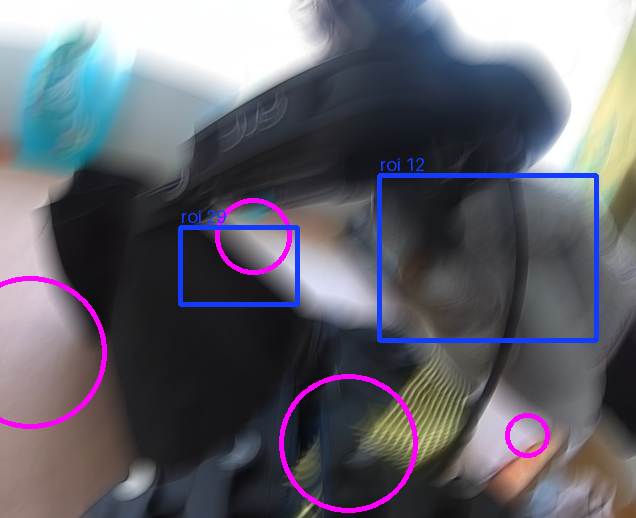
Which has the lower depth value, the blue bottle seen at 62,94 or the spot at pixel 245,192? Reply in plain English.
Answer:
The spot at pixel 245,192 is in front.
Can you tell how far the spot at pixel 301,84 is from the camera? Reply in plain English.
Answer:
About 3.3 inches.
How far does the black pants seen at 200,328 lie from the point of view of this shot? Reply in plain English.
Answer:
Looks like 5.1 inches.
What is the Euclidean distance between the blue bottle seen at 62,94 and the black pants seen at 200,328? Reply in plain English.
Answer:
It comes to 18.7 inches.
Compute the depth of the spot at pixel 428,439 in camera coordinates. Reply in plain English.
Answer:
It's about 11.4 inches away.
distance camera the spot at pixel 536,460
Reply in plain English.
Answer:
Its depth is about 15.5 inches.
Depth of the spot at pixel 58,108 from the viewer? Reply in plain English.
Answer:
Roughly 14.0 inches.
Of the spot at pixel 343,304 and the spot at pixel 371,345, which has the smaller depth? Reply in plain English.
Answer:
That's the spot at pixel 371,345.
